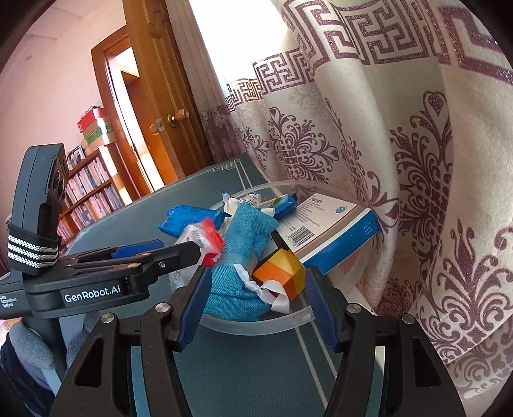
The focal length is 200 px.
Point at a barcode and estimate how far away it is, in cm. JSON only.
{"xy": [301, 235], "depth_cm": 15.1}
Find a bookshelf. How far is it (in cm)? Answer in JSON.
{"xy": [93, 196], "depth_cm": 125.2}
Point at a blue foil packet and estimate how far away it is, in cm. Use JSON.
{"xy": [180, 216], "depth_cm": 23.1}
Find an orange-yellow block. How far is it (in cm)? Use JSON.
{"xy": [268, 271], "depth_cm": 16.7}
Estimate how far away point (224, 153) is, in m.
1.003
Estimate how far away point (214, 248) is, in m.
0.162
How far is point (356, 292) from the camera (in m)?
0.156
